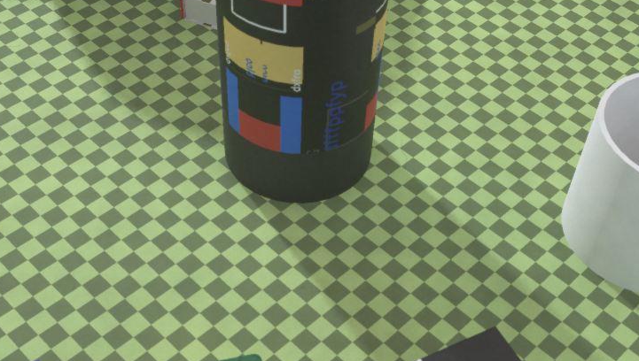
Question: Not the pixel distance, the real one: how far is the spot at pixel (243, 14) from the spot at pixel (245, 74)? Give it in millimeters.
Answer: 37

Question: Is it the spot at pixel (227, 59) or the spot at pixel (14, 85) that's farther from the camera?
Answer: spot at pixel (14, 85)

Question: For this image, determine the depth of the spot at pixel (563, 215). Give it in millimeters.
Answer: 510

